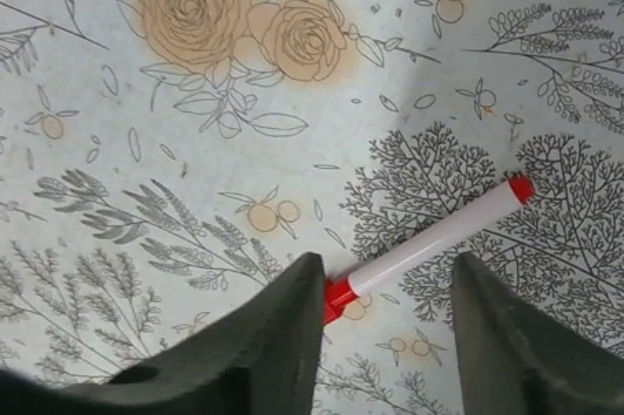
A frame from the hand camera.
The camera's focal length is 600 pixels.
Q: How far must you still advance to be level with the red-capped marker located at (503, 199)? In centimetres, please.
A: 4.0 cm
Q: Left or right: where is the red-capped marker located at (503, 199) relative to the jaws?
A: Right
